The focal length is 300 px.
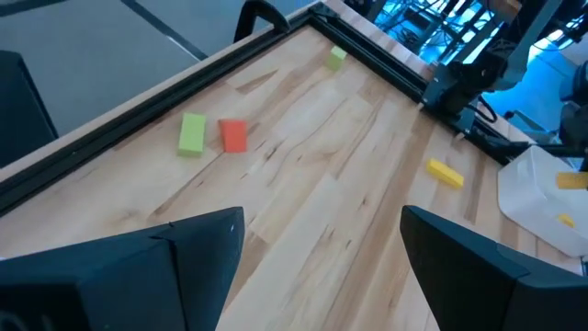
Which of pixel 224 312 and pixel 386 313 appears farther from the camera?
pixel 386 313

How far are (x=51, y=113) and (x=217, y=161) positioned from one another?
1230mm

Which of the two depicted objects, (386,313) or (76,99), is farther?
(76,99)

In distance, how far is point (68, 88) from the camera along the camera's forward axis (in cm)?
129.5

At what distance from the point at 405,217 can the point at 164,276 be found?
7.9 centimetres

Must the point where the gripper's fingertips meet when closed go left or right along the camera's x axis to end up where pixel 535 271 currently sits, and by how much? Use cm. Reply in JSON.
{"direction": "right", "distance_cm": 3.9}

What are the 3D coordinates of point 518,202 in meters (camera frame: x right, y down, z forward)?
(0.399, 0.061, 0.531)

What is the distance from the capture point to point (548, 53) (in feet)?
11.353

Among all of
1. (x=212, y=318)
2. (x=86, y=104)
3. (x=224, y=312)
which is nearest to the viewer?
(x=212, y=318)

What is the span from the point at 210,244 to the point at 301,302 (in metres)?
0.296

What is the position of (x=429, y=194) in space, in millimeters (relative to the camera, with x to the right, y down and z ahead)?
(229, 44, 512)

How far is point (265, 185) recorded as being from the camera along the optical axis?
16.00 inches

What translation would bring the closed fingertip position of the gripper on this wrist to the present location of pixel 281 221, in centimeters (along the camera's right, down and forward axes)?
(-3.0, 4.9, 27.7)

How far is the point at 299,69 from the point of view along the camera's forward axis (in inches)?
22.40

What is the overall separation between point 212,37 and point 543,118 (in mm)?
2970

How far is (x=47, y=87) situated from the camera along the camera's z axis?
1.263m

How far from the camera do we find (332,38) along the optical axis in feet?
2.170

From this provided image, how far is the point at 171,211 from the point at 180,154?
8.0 centimetres

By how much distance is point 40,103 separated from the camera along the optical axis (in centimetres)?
76.7

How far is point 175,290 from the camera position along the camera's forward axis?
60mm

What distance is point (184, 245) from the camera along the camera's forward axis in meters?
0.067

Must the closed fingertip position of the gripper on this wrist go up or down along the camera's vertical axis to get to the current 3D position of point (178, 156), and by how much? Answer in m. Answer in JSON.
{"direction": "up", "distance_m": 0.035}

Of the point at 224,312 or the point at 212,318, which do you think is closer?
the point at 212,318

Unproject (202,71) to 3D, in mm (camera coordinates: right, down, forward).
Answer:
(-145, -150, 457)

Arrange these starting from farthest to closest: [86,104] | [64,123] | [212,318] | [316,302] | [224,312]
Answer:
[86,104] → [64,123] → [316,302] → [224,312] → [212,318]

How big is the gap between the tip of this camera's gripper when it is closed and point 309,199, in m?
0.311

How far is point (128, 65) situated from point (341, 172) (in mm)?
1458
